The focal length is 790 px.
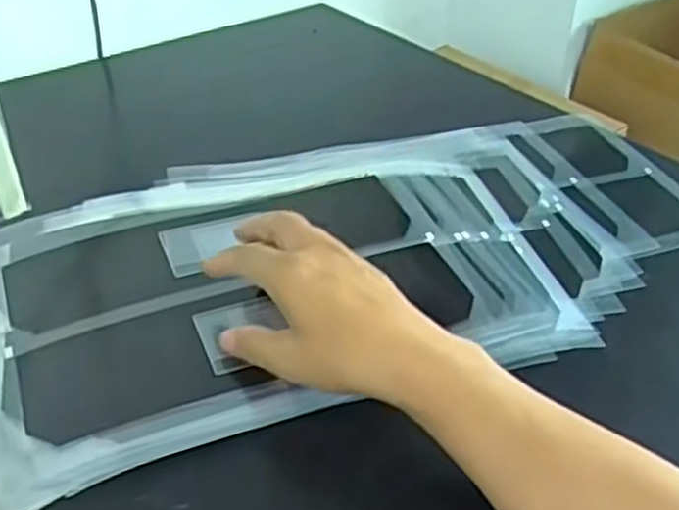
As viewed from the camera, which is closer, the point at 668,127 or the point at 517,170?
the point at 517,170

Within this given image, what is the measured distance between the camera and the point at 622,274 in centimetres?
53.2

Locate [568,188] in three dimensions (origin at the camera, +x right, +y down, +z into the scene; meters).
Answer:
(0.186, -0.054, 0.621)

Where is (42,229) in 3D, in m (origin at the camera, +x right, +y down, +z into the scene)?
(-0.200, -0.017, 0.566)

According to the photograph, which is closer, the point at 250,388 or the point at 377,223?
the point at 250,388

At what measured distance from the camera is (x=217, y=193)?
0.584 metres

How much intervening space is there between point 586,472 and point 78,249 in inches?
23.70

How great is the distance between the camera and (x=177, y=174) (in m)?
0.625

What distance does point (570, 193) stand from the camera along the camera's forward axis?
2.019 ft

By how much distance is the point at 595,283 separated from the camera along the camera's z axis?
51.8cm

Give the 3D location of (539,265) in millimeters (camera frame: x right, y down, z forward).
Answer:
(138, 7, 531)

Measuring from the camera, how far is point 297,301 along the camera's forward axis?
39.2cm

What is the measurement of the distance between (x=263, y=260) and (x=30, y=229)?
0.747 feet

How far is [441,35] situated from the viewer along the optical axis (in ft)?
5.382

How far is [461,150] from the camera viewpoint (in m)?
0.673

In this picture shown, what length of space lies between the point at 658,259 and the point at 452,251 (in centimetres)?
15.4

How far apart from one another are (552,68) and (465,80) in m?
0.785

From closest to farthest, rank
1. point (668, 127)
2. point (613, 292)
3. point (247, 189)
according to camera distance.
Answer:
1. point (613, 292)
2. point (247, 189)
3. point (668, 127)

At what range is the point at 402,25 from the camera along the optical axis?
1.683m

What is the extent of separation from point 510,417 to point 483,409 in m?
0.013

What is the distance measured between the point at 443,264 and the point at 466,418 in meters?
0.181

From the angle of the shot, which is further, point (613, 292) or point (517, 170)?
point (517, 170)

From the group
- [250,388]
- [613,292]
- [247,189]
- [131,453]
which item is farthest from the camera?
[247,189]
